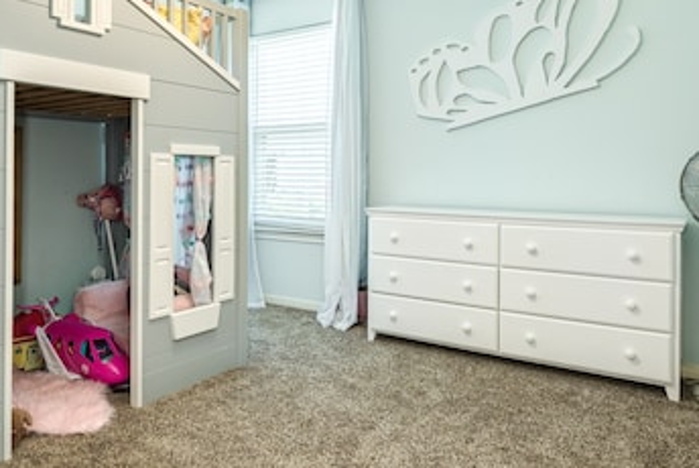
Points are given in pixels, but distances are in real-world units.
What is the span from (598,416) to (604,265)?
727 millimetres

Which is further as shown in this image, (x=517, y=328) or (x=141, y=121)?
(x=517, y=328)

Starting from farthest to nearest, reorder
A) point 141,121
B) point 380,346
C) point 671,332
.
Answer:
point 380,346 > point 671,332 > point 141,121

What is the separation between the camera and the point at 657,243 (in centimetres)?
313

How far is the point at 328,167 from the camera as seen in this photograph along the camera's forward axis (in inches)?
171

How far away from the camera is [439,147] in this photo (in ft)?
13.4

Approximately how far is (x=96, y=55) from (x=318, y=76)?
233 cm

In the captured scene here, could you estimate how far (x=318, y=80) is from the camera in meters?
4.45

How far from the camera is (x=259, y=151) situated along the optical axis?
187 inches

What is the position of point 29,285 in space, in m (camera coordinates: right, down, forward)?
(-1.86, 0.31, 3.31)

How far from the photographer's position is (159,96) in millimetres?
2638

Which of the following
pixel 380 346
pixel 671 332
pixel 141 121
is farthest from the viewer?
pixel 380 346

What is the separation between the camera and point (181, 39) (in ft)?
8.90

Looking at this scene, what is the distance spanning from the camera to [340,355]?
11.8 ft

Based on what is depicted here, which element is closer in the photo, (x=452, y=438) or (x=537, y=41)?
(x=452, y=438)

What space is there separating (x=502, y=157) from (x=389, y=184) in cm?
77

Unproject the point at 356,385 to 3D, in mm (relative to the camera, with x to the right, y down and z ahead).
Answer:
(9, 726, 3107)

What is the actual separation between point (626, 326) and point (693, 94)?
4.06 feet

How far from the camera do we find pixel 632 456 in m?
2.52

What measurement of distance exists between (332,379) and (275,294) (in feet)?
5.61

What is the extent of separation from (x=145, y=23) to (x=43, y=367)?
1860mm

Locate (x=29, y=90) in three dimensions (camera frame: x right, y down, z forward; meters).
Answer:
(-1.44, -0.64, 2.50)
